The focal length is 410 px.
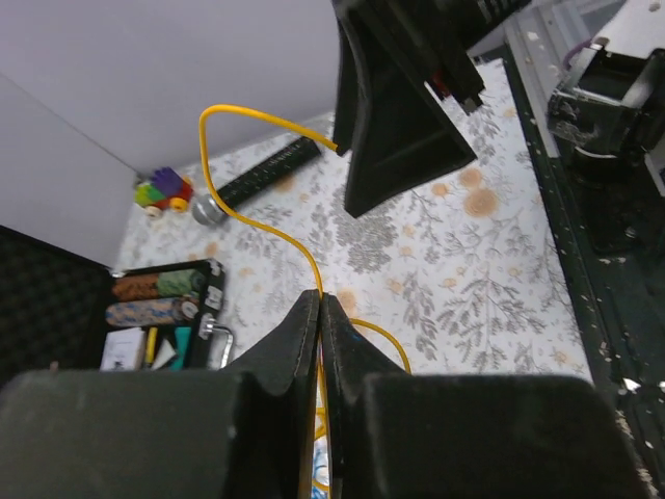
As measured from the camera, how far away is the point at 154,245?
72.8 cm

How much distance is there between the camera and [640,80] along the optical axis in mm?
315

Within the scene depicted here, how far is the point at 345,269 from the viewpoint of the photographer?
52.6 centimetres

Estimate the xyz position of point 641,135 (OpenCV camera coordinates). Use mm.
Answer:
(260, -96, 330)

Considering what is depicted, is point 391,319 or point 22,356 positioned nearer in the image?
point 391,319

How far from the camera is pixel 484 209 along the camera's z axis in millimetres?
479

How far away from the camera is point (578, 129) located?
1.156 ft

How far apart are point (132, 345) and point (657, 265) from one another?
64.6 centimetres

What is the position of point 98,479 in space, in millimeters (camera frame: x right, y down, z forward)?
(-16, 16, 29)

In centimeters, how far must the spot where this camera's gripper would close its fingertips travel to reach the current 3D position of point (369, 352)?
6.0

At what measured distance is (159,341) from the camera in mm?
582

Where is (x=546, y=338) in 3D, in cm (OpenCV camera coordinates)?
(21.5, 8.2, 39.1)

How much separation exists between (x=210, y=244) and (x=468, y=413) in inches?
25.97

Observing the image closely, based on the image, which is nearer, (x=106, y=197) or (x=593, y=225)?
(x=593, y=225)

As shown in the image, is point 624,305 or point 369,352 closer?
point 369,352

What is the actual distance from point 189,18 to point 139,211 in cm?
37.7

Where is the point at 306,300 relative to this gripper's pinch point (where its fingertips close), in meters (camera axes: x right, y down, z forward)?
(-0.005, -0.002, -0.014)

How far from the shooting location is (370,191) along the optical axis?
0.772 feet

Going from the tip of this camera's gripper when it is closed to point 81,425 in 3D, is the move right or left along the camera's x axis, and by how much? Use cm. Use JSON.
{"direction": "left", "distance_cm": 1.7}

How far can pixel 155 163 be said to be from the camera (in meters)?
0.841

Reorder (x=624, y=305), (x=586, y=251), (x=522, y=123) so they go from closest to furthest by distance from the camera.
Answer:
(x=624, y=305)
(x=586, y=251)
(x=522, y=123)

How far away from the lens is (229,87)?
681 mm

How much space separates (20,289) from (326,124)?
1.702 feet

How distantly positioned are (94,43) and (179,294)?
1.327 ft

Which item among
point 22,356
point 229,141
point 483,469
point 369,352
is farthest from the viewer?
point 229,141

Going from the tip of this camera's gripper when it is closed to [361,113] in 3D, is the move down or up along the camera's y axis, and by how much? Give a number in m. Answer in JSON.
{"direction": "up", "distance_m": 0.087}

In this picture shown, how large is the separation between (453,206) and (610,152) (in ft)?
0.592
